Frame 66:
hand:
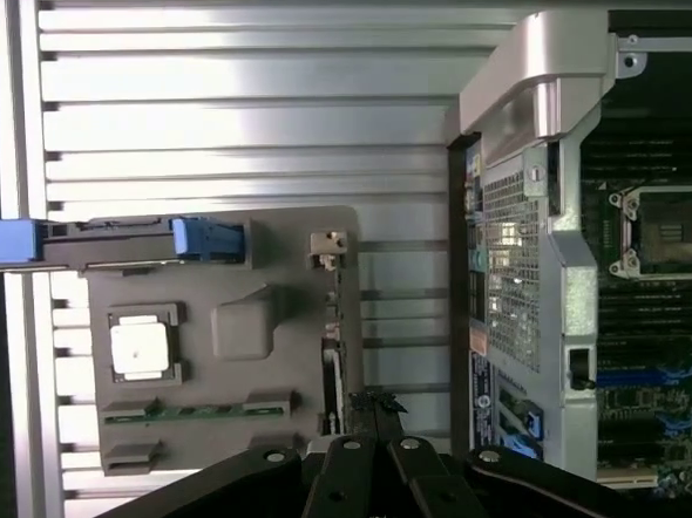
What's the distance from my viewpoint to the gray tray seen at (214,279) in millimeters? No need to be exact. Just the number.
370
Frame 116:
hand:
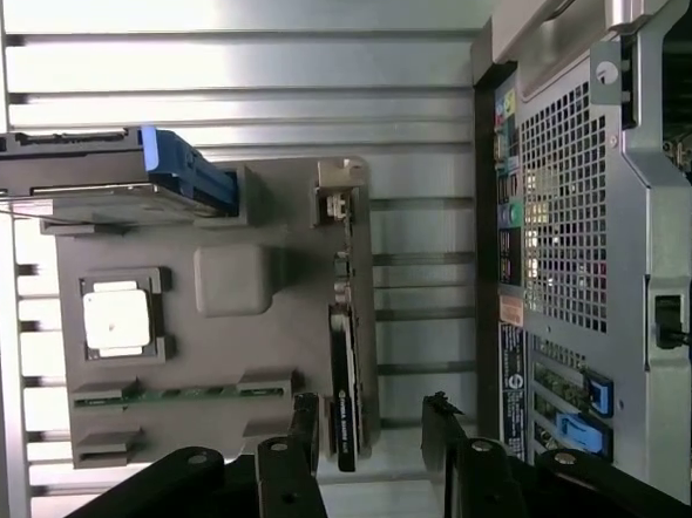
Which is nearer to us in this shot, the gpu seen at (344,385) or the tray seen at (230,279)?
tray
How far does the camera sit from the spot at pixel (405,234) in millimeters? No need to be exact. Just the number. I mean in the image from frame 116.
333
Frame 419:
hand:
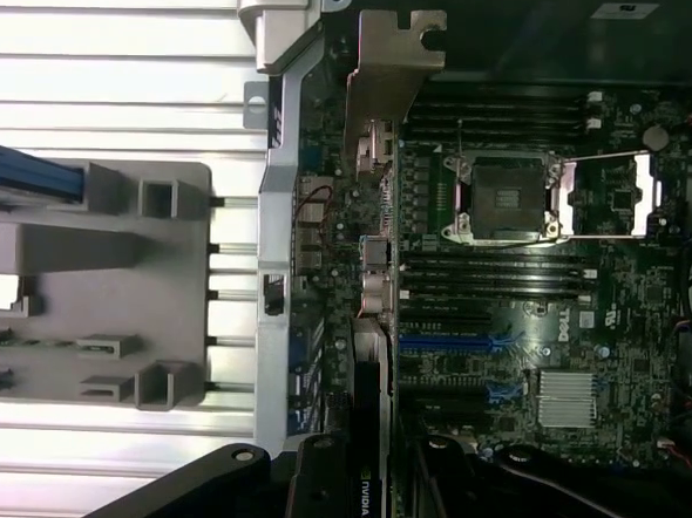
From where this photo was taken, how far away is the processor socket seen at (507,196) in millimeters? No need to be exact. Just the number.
364
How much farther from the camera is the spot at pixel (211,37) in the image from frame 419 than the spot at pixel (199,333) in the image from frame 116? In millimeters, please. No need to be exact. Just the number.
69
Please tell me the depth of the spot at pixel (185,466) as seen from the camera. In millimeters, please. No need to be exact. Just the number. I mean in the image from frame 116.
92
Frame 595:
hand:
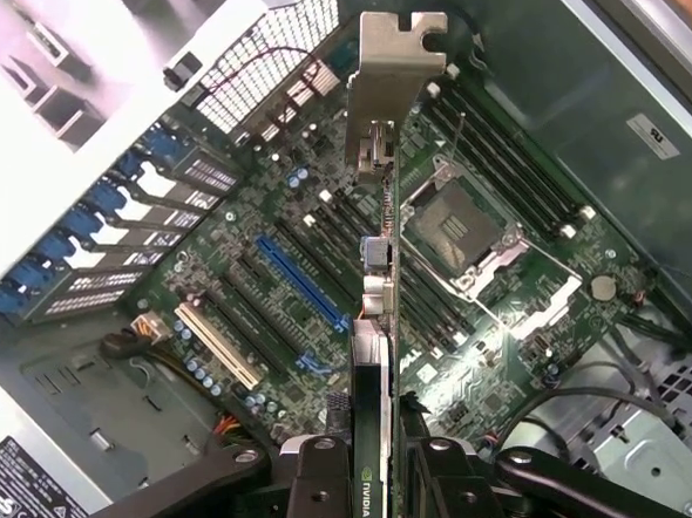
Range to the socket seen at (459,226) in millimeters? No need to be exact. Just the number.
359
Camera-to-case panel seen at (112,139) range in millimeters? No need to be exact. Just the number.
219
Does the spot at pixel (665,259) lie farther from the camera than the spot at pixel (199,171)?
yep
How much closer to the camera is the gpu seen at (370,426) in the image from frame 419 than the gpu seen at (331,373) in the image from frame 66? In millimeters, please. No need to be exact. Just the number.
169
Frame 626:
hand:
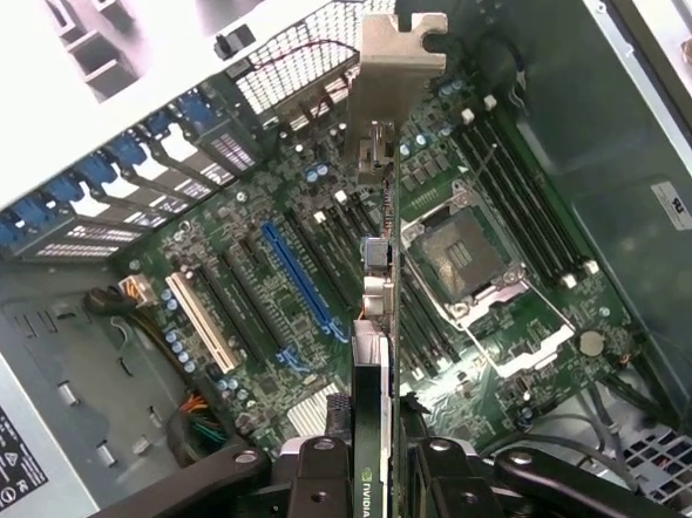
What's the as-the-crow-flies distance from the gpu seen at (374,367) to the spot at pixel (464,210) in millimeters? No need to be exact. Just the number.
253
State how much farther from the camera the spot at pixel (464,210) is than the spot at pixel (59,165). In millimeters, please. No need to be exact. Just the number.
145
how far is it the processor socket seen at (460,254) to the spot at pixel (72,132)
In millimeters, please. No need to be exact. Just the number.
267
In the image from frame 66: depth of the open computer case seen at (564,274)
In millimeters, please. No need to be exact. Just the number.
213
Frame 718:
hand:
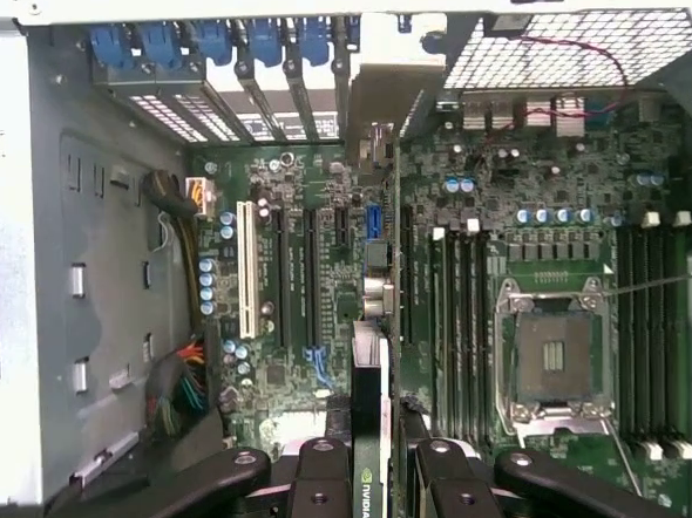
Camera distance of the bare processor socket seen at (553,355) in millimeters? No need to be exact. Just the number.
299
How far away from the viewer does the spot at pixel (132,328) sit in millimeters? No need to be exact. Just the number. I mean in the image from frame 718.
229
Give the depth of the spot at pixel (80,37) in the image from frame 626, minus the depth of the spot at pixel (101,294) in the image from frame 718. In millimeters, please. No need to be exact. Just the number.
166
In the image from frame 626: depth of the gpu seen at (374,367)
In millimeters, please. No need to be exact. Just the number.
132
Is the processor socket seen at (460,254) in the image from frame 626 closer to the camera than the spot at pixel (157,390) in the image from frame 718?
nope
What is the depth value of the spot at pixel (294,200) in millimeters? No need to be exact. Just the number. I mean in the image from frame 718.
304
